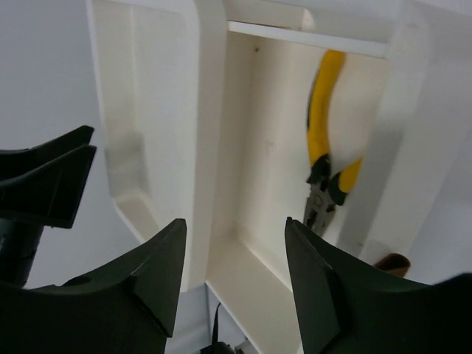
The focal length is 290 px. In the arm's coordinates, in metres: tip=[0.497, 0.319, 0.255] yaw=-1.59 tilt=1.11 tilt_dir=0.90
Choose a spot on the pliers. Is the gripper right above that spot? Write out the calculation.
Pliers: pixel (328, 192)
Spot straight below the gripper: (456, 164)
Offset right in the image ≈ -0.030 m
Offset up in the image ≈ -0.011 m
Image right, in the arm's axes = (cos(yaw), sin(yaw)) = (cos(-1.59), sin(-1.59)) = (-0.019, -1.000)
Image up, in the arm's axes = (-sin(yaw), cos(yaw)) = (1.000, -0.019)
Move = offset right × image right + offset up × image up = -0.030 × (-0.019, -1.000) + (-0.011) × (1.000, -0.019) = (-0.010, 0.030) m
Target = tip + move = (0.497, 0.319) + (-0.010, 0.030) = (0.487, 0.349) m
Length of the move = √((-0.010)² + 0.030²) = 0.032 m
Lined up (within 0.02 m)? 0.032 ≥ 0.02, so no
